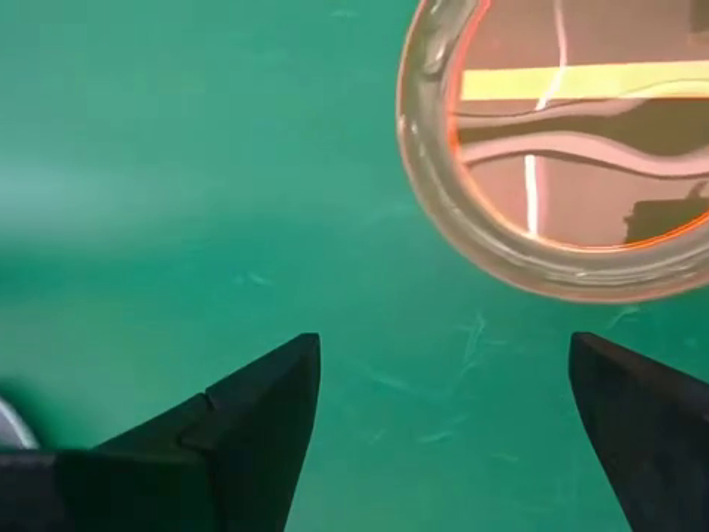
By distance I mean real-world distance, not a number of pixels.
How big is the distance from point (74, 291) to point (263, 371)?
0.35 meters

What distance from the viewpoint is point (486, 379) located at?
200 mm

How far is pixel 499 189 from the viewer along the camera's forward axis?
19.0 centimetres

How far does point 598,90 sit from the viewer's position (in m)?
0.17

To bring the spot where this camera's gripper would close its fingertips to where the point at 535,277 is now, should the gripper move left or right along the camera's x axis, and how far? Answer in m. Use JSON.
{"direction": "right", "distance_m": 0.051}

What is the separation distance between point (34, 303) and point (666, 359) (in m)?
0.45

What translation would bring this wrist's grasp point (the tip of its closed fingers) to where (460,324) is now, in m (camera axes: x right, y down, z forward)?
(0.026, 0.006, 0.097)

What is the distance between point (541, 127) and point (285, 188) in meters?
0.13

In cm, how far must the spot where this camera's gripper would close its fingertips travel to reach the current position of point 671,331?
10.6

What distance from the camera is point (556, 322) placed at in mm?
182

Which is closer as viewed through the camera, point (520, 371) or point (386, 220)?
point (520, 371)

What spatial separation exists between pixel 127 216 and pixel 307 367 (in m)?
0.28

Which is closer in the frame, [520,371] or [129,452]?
[129,452]

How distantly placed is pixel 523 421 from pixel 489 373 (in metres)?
0.02

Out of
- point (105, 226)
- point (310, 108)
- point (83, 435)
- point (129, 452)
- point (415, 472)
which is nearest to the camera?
point (129, 452)

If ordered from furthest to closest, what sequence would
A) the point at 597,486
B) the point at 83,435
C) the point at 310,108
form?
the point at 83,435, the point at 310,108, the point at 597,486

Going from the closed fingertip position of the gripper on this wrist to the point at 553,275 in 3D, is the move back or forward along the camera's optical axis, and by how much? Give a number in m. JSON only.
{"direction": "forward", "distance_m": 0.071}

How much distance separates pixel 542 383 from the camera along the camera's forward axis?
18.7 cm

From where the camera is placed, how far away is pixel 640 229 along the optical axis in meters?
0.16

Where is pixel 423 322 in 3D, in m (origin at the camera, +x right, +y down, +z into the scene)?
(0.031, 0.026, 0.215)

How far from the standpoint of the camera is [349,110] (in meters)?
0.23

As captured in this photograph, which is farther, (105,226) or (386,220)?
(105,226)

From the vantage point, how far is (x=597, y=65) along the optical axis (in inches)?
6.59

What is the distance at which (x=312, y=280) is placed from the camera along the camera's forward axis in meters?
0.25

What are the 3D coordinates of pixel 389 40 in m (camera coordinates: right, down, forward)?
(0.016, -0.102, 0.215)

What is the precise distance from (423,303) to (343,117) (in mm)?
97

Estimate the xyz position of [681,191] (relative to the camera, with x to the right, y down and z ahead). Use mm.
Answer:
(113, -26, 155)
